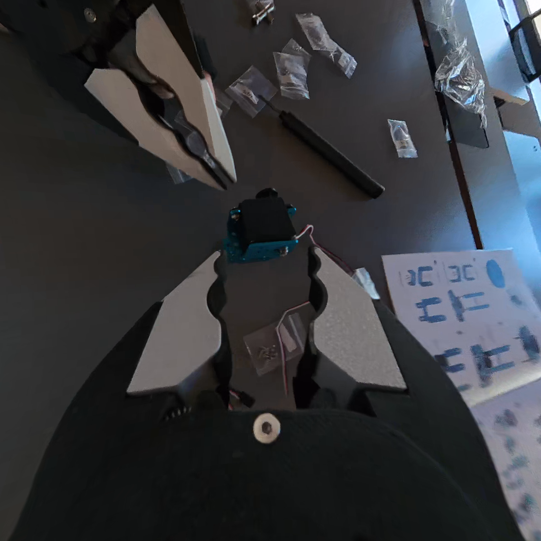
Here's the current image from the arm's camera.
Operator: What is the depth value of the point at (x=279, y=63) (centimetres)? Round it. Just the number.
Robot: 29
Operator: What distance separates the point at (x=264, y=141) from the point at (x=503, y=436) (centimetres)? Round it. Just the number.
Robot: 48
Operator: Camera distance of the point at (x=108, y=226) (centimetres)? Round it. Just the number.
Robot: 20
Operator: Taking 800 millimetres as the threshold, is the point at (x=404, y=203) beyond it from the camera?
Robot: No.
